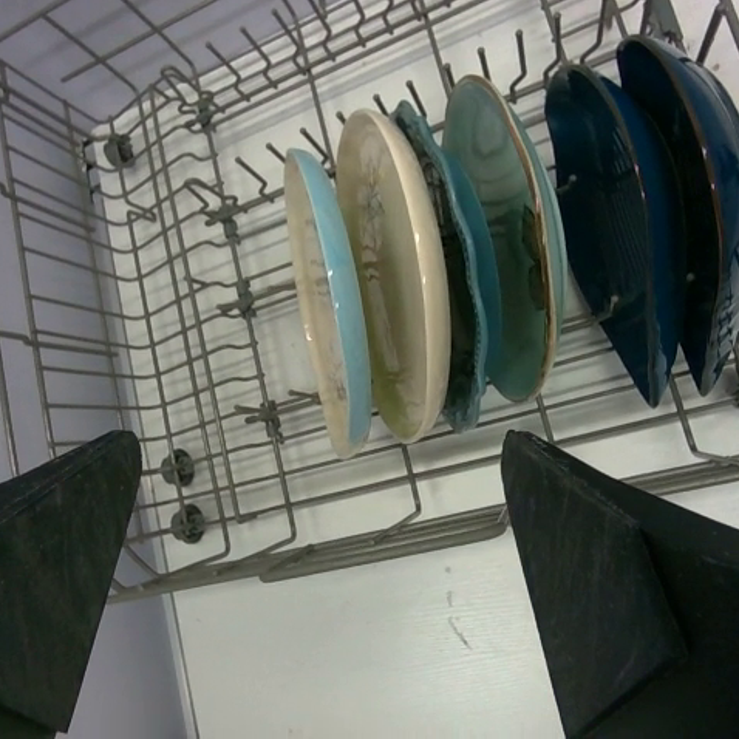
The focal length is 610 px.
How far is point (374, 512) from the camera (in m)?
0.507
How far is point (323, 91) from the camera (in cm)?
53.6
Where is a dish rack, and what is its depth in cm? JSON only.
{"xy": [126, 183], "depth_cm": 60.6}
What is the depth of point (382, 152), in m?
0.334
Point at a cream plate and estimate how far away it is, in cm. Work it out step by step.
Pixel: (407, 402)
Opposite edges: (369, 111), (427, 431)
Size in the image = √((427 - 369)² + (431 - 111)²) = 325 px
Physical size ≈ 18.0 cm
Depth = focal length · physical size / size in the image = 610 · 18.0 / 325 = 33.8 cm
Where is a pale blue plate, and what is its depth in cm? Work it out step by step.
Pixel: (469, 325)
Opposite edges: (421, 116), (476, 422)
Size in the image = √((476 - 421)² + (422 - 116)²) = 311 px
Physical size ≈ 16.7 cm
Depth = focal length · physical size / size in the image = 610 · 16.7 / 311 = 32.8 cm
